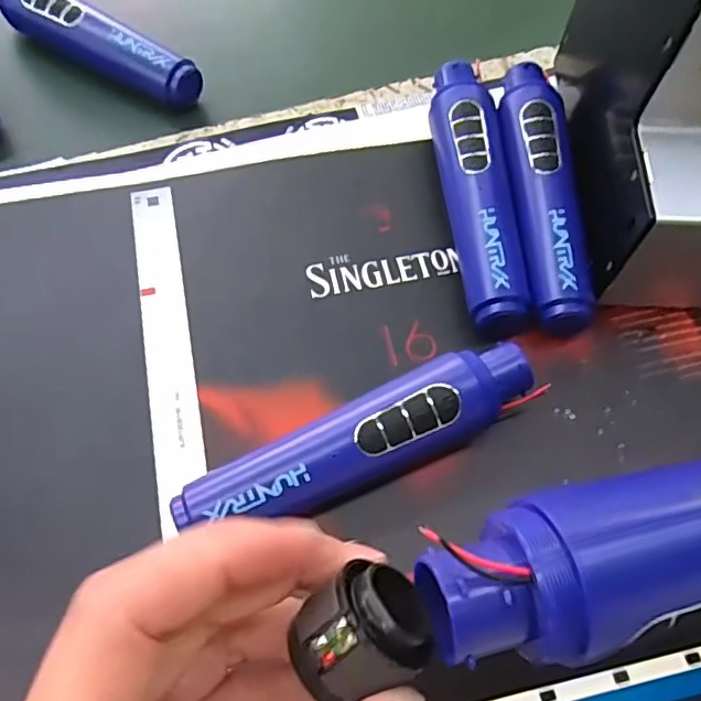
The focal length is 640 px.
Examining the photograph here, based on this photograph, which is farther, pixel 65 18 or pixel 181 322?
pixel 65 18

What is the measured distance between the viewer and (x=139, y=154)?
15.90 inches

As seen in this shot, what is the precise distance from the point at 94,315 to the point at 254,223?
104mm

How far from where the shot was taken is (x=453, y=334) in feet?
1.14

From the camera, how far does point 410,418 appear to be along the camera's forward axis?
0.943 ft

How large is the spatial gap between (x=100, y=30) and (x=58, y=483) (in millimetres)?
295

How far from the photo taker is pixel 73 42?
1.414 ft

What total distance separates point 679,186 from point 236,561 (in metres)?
0.26

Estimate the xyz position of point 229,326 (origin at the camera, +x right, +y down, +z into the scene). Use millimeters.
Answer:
(-65, -13, 350)

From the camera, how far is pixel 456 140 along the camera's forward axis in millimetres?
362

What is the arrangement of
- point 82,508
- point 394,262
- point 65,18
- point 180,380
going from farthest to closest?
point 65,18, point 394,262, point 180,380, point 82,508

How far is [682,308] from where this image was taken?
352 mm

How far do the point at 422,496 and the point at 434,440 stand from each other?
0.04 m

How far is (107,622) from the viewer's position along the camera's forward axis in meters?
0.13

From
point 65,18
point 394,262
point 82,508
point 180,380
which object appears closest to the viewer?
point 82,508

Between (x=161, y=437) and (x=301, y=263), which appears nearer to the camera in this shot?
(x=161, y=437)

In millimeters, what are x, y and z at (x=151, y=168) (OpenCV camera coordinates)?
(-122, -112, 396)

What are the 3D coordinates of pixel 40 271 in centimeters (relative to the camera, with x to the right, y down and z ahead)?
(-17.8, -4.5, 36.9)

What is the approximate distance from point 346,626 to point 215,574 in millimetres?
32

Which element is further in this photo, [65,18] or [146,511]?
[65,18]

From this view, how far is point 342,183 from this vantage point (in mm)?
395

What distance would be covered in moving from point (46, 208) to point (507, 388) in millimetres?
289

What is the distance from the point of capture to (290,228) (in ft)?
1.24
